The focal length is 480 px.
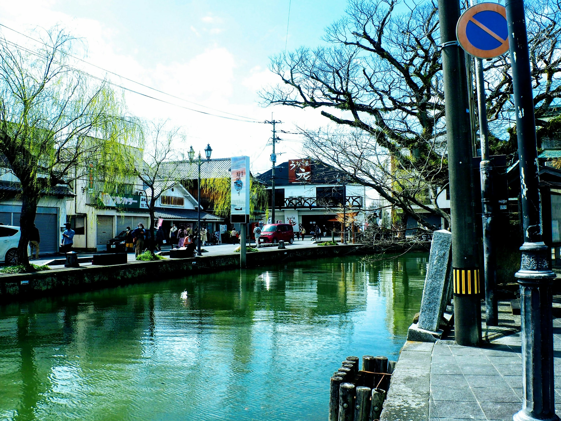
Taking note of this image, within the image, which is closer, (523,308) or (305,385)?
(523,308)

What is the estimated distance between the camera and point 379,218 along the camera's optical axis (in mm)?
14070

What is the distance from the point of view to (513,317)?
23.7 feet

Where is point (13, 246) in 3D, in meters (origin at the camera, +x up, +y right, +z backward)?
(-1.31, -9.86, -17.21)

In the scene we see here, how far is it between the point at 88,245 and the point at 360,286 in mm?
19157

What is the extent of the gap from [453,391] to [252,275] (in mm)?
16556

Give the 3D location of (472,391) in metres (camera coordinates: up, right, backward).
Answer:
(-1.49, 1.58, -3.96)

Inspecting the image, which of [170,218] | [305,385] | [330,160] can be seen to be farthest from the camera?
[170,218]

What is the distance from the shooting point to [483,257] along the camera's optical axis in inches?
364

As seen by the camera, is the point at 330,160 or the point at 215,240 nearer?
the point at 330,160

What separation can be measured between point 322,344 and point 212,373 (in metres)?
2.36

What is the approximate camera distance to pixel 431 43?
1275 centimetres

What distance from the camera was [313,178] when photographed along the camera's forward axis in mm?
21095

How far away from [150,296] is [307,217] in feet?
122

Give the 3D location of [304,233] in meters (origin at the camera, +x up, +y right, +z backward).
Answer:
(-2.37, 2.45, -48.64)

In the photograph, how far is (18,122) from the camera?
13288 mm

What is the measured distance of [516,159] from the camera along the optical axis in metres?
9.35

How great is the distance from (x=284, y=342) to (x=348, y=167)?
4.15m

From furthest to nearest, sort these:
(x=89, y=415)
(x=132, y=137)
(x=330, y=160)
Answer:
(x=132, y=137) > (x=330, y=160) > (x=89, y=415)

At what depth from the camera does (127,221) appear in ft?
107

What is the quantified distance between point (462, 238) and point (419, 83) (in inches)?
389

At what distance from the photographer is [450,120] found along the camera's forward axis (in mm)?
5423

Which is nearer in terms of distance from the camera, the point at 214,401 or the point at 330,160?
the point at 214,401
